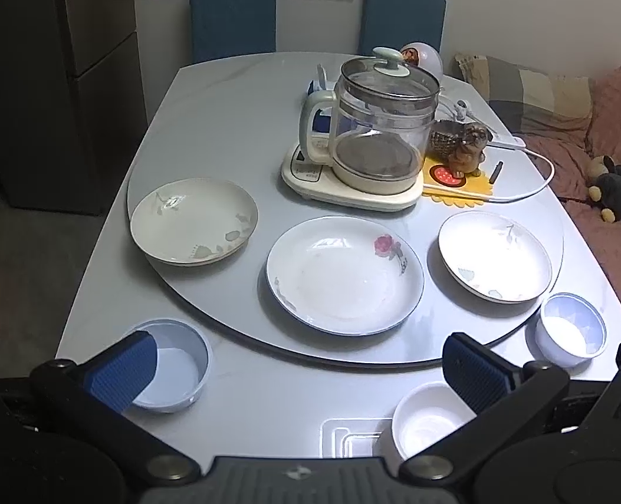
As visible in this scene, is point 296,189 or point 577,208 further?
point 577,208

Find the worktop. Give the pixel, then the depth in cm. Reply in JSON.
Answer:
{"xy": [243, 111], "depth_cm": 95.5}

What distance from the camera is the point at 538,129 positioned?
1753mm

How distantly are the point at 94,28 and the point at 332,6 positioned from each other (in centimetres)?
97.8

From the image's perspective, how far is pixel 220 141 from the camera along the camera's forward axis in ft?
2.808

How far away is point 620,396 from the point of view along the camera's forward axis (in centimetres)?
7.4

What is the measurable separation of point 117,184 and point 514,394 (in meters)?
2.002

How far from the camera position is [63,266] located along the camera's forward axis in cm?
158.1

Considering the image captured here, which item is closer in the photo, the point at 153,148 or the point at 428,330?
the point at 428,330

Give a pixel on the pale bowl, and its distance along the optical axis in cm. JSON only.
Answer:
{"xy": [571, 329], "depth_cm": 57.5}

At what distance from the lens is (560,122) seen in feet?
5.714

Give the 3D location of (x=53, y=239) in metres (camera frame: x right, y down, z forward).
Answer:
(-1.094, -0.042, 1.673)

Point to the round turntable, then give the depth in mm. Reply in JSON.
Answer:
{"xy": [207, 147], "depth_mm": 838}

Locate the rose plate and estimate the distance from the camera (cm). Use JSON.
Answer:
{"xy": [344, 274], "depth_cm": 58.7}

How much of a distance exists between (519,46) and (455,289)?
66.67 inches

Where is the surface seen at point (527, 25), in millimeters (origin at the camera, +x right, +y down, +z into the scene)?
(1000, -1024, 1666)

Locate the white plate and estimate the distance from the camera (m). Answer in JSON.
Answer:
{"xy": [495, 256], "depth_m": 0.664}

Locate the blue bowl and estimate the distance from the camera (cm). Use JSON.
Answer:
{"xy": [175, 374], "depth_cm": 51.3}

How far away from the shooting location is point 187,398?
45.9 centimetres

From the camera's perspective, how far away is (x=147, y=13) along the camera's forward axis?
1648 millimetres

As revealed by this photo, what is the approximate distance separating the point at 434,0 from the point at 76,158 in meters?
1.602

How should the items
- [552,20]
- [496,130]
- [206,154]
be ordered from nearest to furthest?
[206,154] < [496,130] < [552,20]

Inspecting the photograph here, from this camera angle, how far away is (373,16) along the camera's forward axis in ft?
5.417
